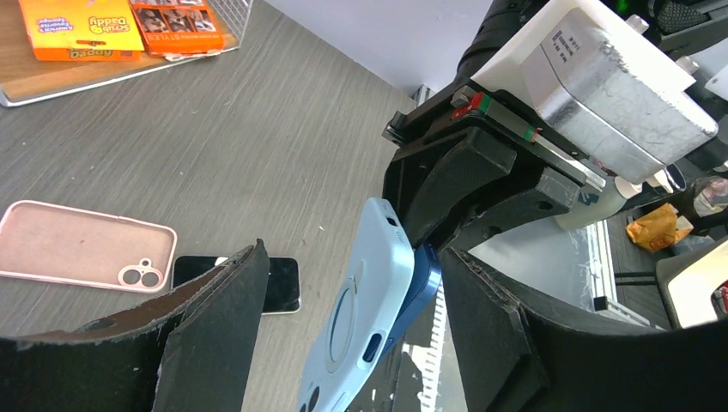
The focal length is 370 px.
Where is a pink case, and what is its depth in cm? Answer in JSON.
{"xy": [67, 245], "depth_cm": 37.2}
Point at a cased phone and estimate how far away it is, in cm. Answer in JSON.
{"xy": [344, 354], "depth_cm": 20.1}
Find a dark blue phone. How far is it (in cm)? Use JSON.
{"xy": [428, 269], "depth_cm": 17.7}
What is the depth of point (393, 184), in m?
0.229
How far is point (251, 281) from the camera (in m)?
0.124
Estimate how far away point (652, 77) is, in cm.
9.0
